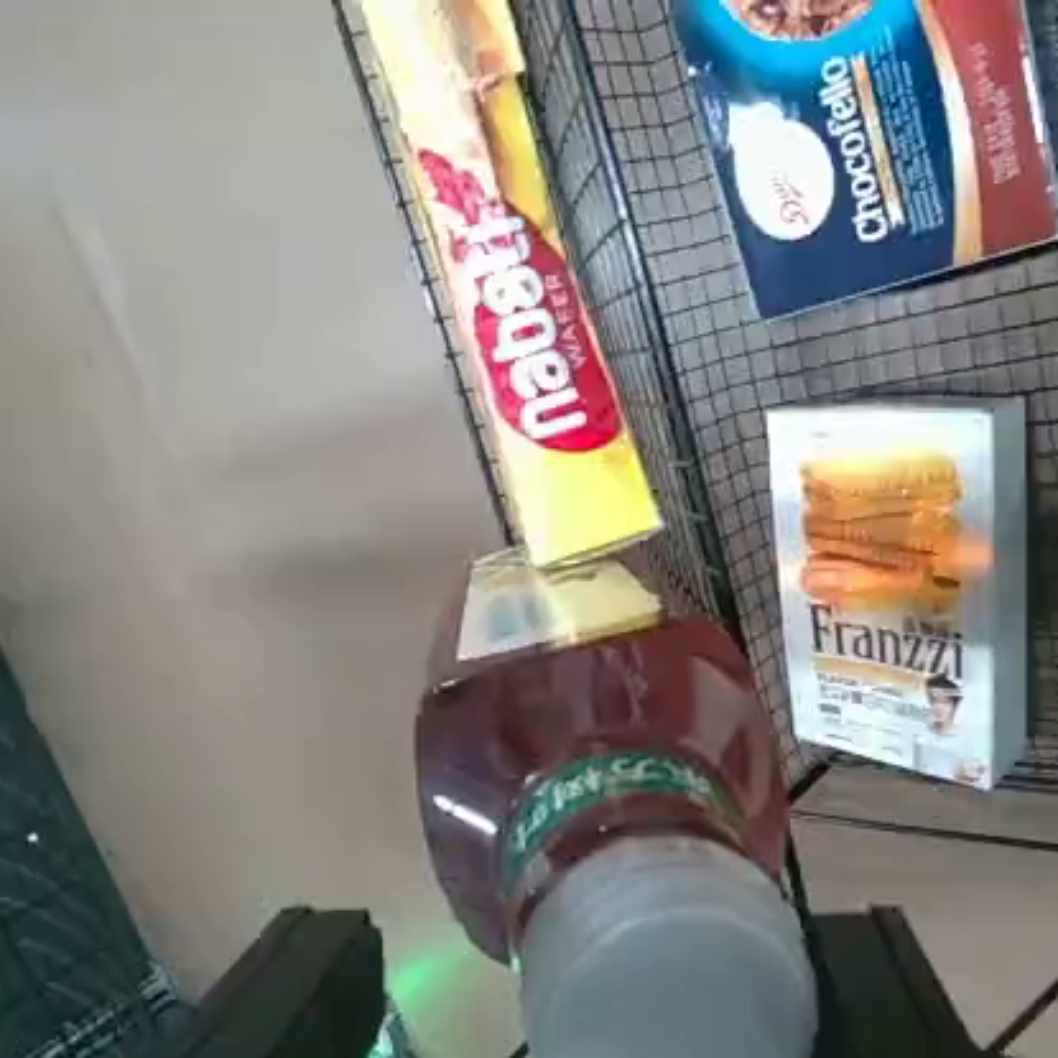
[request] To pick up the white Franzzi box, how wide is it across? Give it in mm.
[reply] Approximately 103 mm
